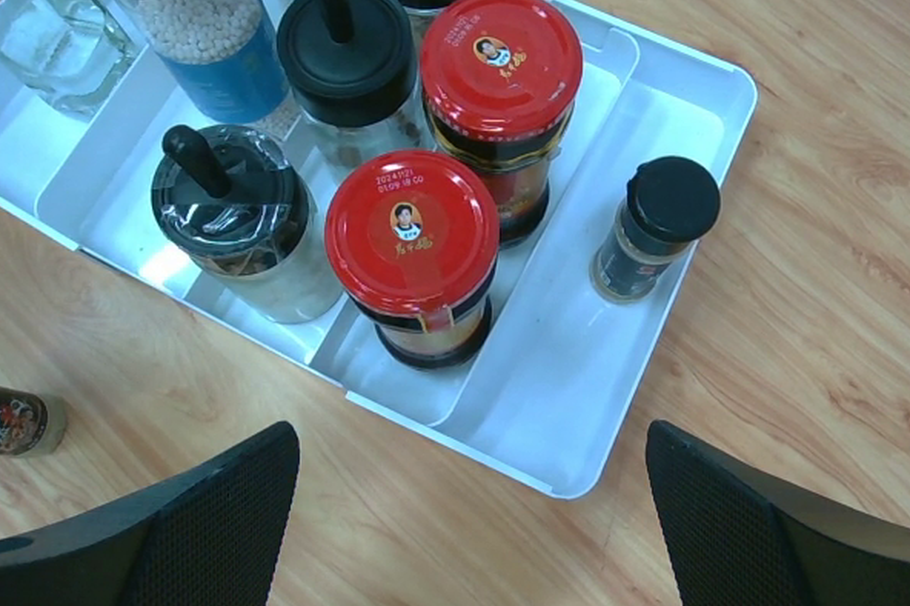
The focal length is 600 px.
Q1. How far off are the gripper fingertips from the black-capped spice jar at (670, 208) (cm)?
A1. Estimated at 16.5 centimetres.

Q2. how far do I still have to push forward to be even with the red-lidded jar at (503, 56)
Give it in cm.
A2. Looks like 16.2 centimetres.

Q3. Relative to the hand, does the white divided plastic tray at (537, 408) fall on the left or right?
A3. For the white divided plastic tray at (537, 408), it's right.

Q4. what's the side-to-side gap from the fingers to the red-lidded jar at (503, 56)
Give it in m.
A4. 0.011 metres to the right to line up with the red-lidded jar at (503, 56).

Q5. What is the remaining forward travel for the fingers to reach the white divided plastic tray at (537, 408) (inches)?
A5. 4.9 inches forward.

